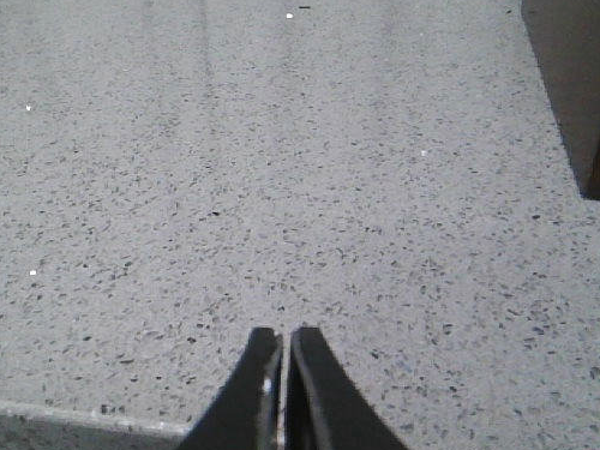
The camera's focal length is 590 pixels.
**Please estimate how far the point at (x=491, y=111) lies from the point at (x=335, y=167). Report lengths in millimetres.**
97 millimetres

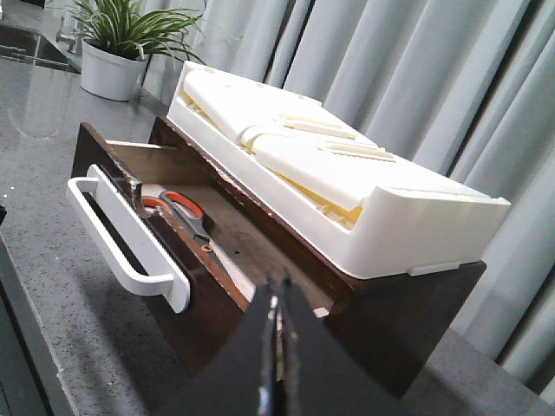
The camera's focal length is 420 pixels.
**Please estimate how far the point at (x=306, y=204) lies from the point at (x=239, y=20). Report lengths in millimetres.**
1102 millimetres

